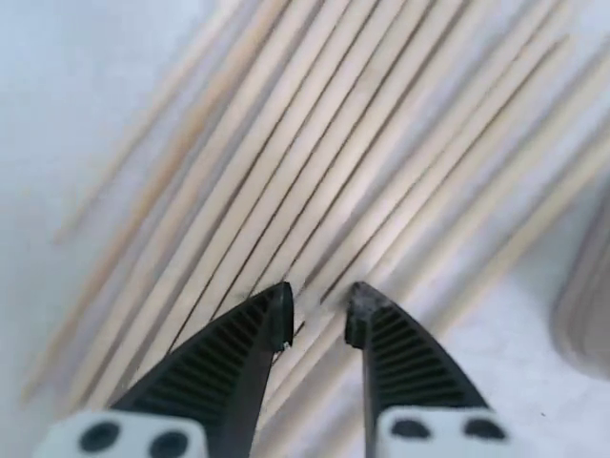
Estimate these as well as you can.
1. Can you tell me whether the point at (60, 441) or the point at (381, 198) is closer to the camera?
the point at (60, 441)
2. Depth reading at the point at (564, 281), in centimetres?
12 cm
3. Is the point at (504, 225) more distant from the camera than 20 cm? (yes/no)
no
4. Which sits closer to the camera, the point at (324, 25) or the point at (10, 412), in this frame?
the point at (324, 25)
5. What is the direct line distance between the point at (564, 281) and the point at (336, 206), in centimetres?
7 cm
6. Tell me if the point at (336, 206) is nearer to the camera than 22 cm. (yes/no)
yes
